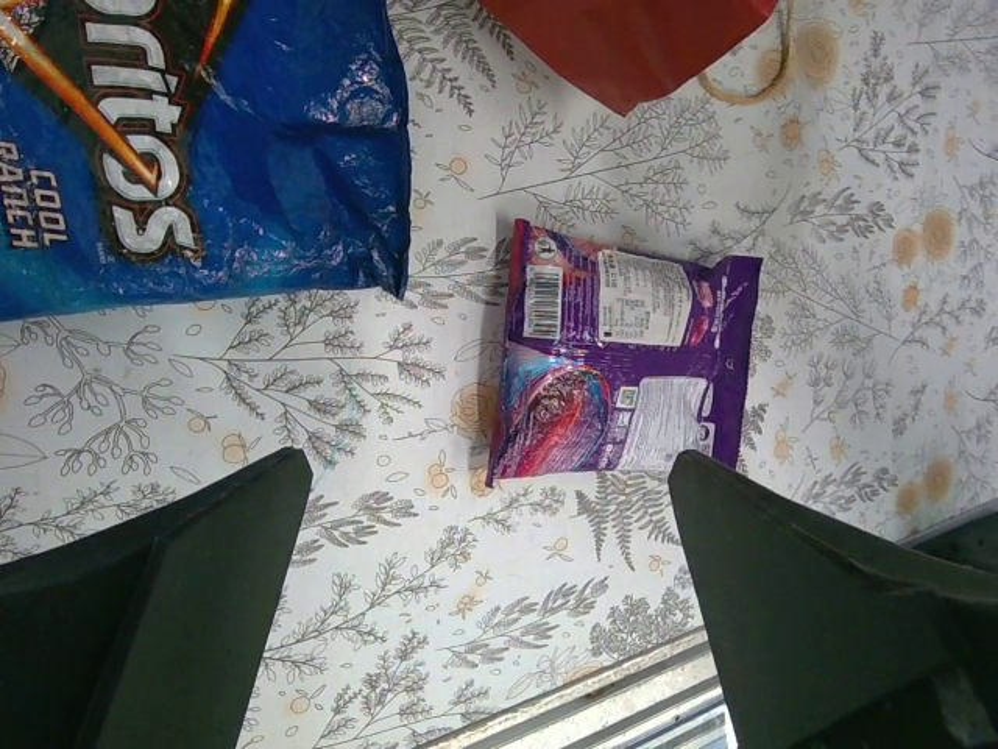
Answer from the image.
The gap between the jaw tips and the purple packet at pixel (x=626, y=370) is about 7.3 inches.
